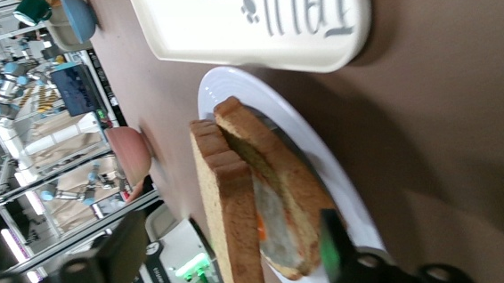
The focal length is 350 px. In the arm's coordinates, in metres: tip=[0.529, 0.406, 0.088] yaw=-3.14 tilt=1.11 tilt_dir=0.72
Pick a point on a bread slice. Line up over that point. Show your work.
Bread slice: pixel (278, 169)
Going straight down, the gripper lands at: (321, 164)
Offset right in the image ≈ -0.021 m
Offset up in the image ≈ -0.020 m
Image right, in the arm's axes = (cos(yaw), sin(yaw)) = (cos(-3.14), sin(-3.14)) = (-1.000, -0.002)
Image up, in the arm's axes = (-sin(yaw), cos(yaw)) = (0.002, -1.000)
Move = offset right × image right + offset up × image up = -0.021 × (-1.000, -0.002) + (-0.020) × (0.002, -1.000) = (0.021, 0.020) m
New position = tip + move = (0.529, 0.406) + (0.021, 0.020) = (0.550, 0.426) m
Length of the move = √(0.021² + 0.020²) = 0.029 m
Lined up before the move (within 0.02 m)? 0.029 ≥ 0.02, so no
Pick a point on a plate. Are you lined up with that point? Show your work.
Plate: pixel (223, 82)
Going straight down, the gripper lands at: (321, 164)
Offset right in the image ≈ -0.096 m
Offset up in the image ≈ -0.006 m (as if seen from straight overhead; perspective puts the point's pixel above the landing spot)
Image right, in the arm's axes = (cos(yaw), sin(yaw)) = (cos(-3.14), sin(-3.14)) = (-1.000, -0.002)
Image up, in the arm's axes = (-sin(yaw), cos(yaw)) = (0.002, -1.000)
Move = offset right × image right + offset up × image up = -0.096 × (-1.000, -0.002) + (-0.006) × (0.002, -1.000) = (0.096, 0.006) m
New position = tip + move = (0.529, 0.406) + (0.096, 0.006) = (0.625, 0.412) m
Length of the move = √(0.096² + 0.006²) = 0.096 m
Lined up (within 0.02 m)? 0.096 ≥ 0.02, so no
